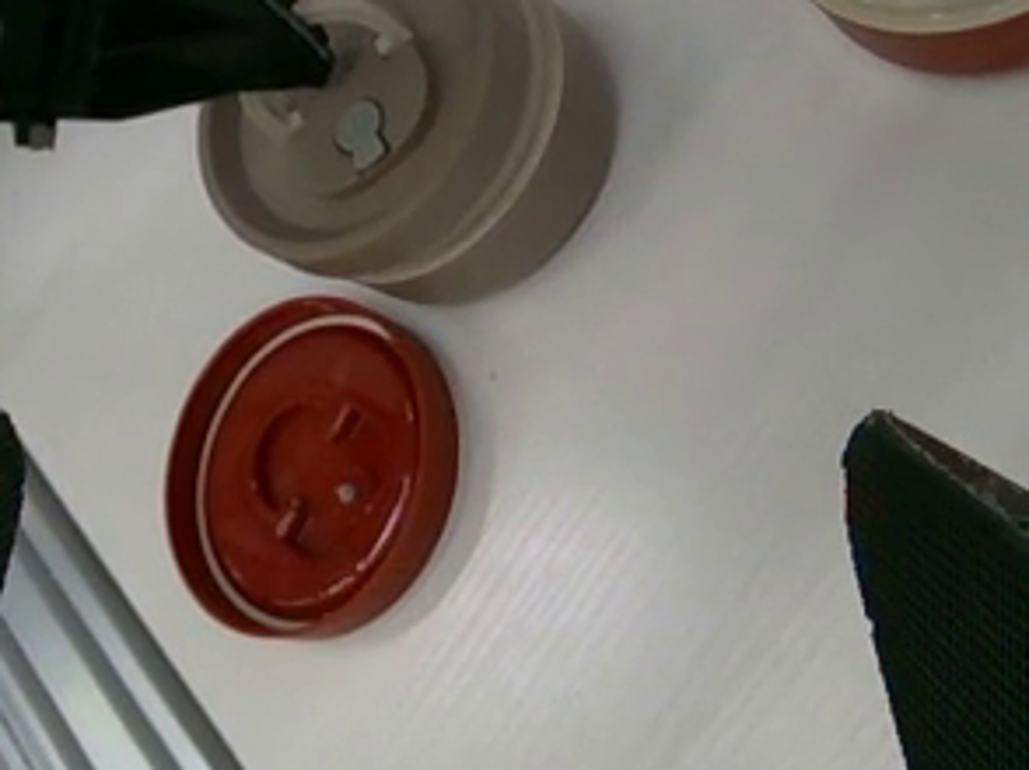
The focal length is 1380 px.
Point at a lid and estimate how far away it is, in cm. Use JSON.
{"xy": [313, 453], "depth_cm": 47.7}
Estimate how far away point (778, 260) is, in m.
0.401
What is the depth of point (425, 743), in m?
0.420
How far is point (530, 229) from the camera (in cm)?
42.4
